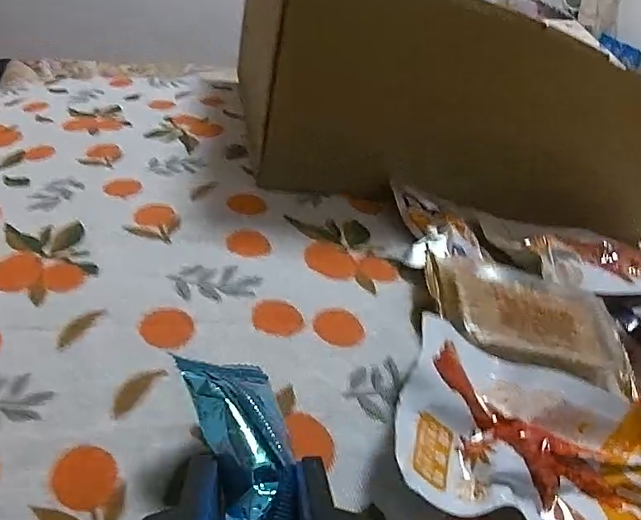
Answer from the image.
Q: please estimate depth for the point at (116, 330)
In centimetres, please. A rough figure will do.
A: The depth is 17 centimetres.
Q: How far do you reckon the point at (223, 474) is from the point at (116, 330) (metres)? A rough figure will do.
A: Around 0.09 metres.
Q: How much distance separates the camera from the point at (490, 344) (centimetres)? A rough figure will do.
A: About 19 centimetres from the camera.
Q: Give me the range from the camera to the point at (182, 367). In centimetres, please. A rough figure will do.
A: The point at (182, 367) sits about 13 centimetres away.
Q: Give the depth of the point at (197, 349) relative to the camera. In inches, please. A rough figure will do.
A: It's roughly 7 inches from the lens.
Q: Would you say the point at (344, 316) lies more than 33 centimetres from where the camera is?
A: nope
